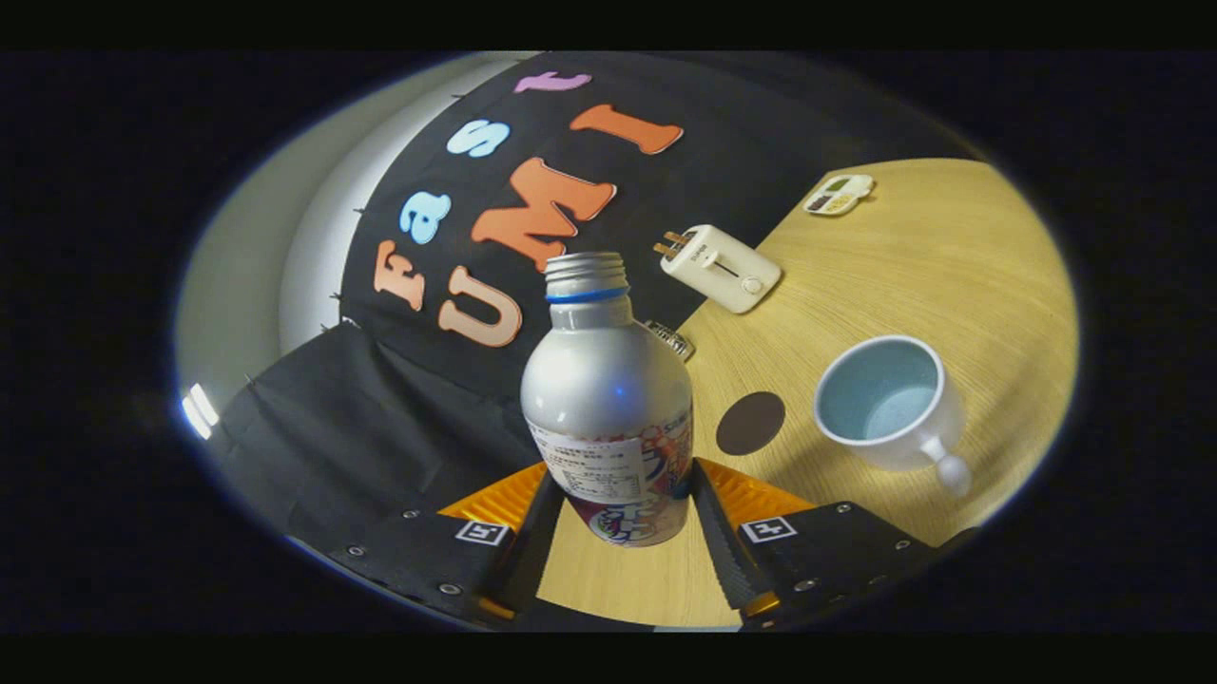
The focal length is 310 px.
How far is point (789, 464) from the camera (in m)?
0.218
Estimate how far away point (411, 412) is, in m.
1.058
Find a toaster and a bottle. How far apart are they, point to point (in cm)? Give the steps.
Toaster: pixel (721, 267), depth ≈ 42.3 cm
Bottle: pixel (608, 408), depth ≈ 9.5 cm
Difference in the image plane ≈ 22.9 cm
Depth difference = 42.3 − 9.5 = 32.8 cm
Straight-line distance = √(difference in the image plane² + depth difference²) = √(22.9² + 32.8²) = 40.0 cm
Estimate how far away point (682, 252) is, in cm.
44.5
